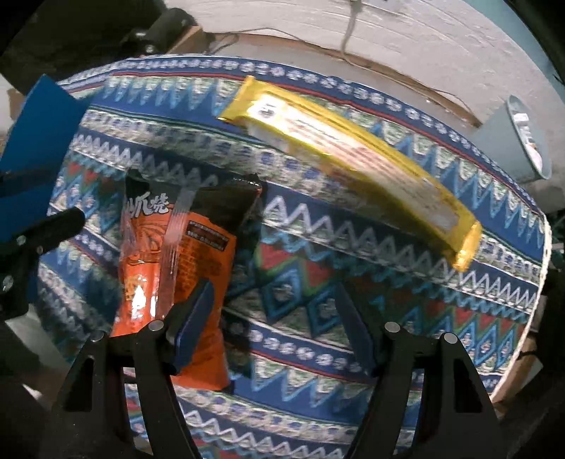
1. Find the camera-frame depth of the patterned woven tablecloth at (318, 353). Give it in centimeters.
I'd say 14.5 centimeters.
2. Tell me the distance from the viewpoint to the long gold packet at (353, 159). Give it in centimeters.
It's 11.6 centimeters away.
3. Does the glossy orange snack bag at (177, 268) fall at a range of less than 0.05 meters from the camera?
nope
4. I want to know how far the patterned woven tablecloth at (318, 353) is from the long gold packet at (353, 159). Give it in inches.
approx 5.5 inches
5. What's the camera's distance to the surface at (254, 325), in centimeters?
15.3 centimeters from the camera.
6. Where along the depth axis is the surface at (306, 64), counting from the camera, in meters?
Estimated at 0.560 meters.
